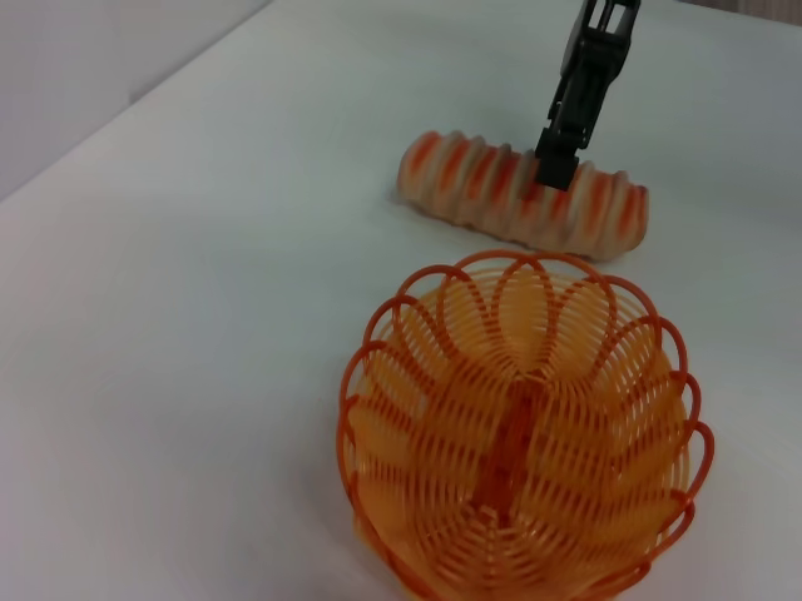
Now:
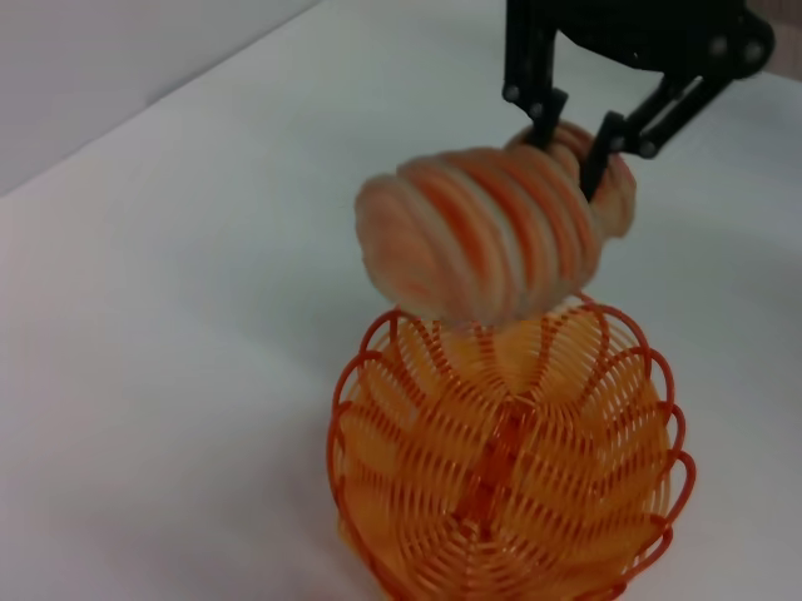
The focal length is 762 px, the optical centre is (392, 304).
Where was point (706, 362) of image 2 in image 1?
[717, 324]
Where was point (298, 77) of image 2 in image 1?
[283, 60]
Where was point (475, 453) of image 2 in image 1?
[488, 437]
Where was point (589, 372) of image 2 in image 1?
[599, 345]
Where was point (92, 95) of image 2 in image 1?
[74, 97]
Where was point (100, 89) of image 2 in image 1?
[82, 90]
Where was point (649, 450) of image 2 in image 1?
[665, 422]
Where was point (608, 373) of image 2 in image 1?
[618, 345]
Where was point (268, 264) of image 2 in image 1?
[266, 257]
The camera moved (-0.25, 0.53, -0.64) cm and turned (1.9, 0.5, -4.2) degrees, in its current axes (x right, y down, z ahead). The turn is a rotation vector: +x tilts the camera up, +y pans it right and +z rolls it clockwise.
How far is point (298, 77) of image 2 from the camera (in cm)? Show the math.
Same point in image 1: (283, 60)
Lens distortion: small
With the camera's turn undone = (283, 60) rotated by (-1.9, -0.5, 4.2) degrees = (294, 80)
Disparity in x = 294 − 298 = -4 px, too small to triangulate
Estimated depth ≈ 58.5 cm
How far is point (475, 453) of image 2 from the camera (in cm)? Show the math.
Same point in image 1: (488, 437)
Lens distortion: small
With the camera's turn undone = (488, 437) rotated by (-1.9, -0.5, 4.2) degrees = (471, 470)
Disparity in y = 470 − 453 = 17 px
Pixels from centre = 470 − 304 = 166 px
Depth = (focal length × move down − pixels from centre × move ahead) ÷ disparity = (762 × 0.53 − 166 × (-0.64)) ÷ 17 = (403.86 − (-106.24)) ÷ 17 = 510.1 ÷ 17 = 30.0 cm
